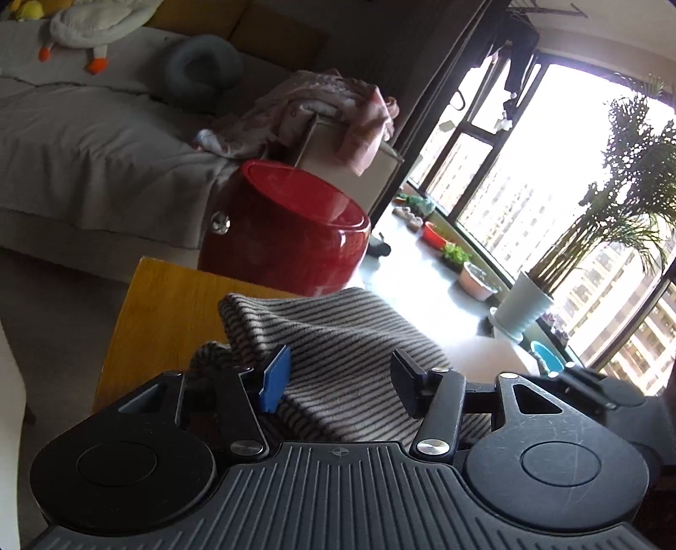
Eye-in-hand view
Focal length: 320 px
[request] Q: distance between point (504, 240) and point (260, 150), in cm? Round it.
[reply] It comes to 245 centimetres.
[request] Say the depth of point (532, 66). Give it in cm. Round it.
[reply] The depth is 217 centimetres.
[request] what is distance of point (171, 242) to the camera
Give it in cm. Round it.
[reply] About 67 centimetres.
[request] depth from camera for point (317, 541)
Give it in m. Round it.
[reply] I'd estimate 0.04 metres.
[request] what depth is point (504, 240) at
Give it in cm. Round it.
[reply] Its depth is about 252 centimetres.
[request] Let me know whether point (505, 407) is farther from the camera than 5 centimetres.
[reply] yep
